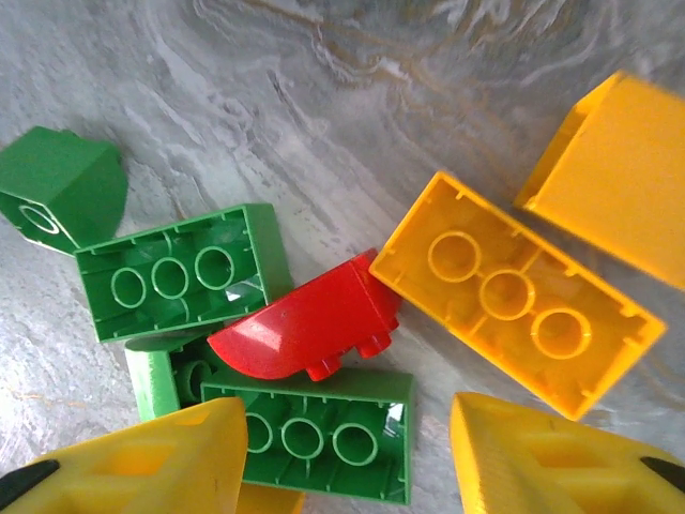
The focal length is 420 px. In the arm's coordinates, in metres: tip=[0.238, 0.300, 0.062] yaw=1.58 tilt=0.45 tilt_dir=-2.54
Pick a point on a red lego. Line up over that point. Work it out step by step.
Red lego: at (344, 311)
Where the gripper would land: (382, 356)
Error right in the picture ≈ -0.004 m
Error up in the picture ≈ 0.021 m
Picture right, in the arm's axes = (cos(yaw), sin(yaw)) = (cos(1.58), sin(1.58)) = (-0.009, 1.000)
Picture up, in the arm's axes = (-sin(yaw), cos(yaw)) = (-1.000, -0.009)
Move = error right × picture right + error up × picture up = -0.004 × (-0.009, 1.000) + 0.021 × (-1.000, -0.009) = (-0.021, -0.004) m
Goal = tip + move = (0.238, 0.300) + (-0.021, -0.004) = (0.217, 0.296) m
Length of the move = √((-0.021)² + (-0.004)²) = 0.021 m
Lined up before the move (within 0.02 m)? 0.021 ≥ 0.02, so no
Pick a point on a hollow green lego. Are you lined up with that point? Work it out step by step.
Hollow green lego: at (62, 181)
Where the gripper would land: (382, 356)
Error right in the picture ≈ -0.094 m
Error up in the picture ≈ 0.058 m
Picture right, in the arm's axes = (cos(yaw), sin(yaw)) = (cos(1.58), sin(1.58)) = (-0.009, 1.000)
Picture up, in the arm's axes = (-sin(yaw), cos(yaw)) = (-1.000, -0.009)
Move = error right × picture right + error up × picture up = -0.094 × (-0.009, 1.000) + 0.058 × (-1.000, -0.009) = (-0.057, -0.095) m
Goal = tip + move = (0.238, 0.300) + (-0.057, -0.095) = (0.181, 0.205) m
Length of the move = √((-0.057)² + (-0.095)²) = 0.111 m
Lined up (within 0.02 m)? 0.111 ≥ 0.02, so no
